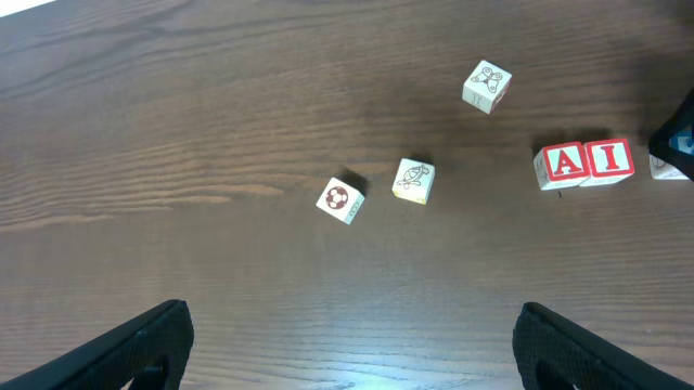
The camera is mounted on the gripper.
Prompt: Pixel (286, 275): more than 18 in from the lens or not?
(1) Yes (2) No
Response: (2)

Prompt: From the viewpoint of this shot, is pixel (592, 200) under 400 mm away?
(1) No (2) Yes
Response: (2)

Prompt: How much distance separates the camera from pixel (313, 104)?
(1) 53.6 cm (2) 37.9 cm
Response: (2)

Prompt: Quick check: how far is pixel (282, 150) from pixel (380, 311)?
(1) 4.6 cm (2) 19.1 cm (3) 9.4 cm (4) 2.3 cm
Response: (2)

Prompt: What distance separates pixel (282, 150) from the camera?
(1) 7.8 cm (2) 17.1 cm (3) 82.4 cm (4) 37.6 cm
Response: (4)

